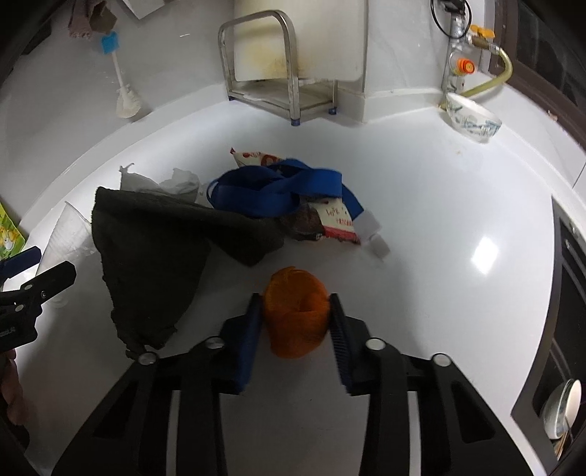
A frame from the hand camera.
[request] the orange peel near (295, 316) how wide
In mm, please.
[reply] 32 millimeters or so.
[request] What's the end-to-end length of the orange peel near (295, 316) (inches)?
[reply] close to 1.9 inches
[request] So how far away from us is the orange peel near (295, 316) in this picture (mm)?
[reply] That's 101 millimeters.
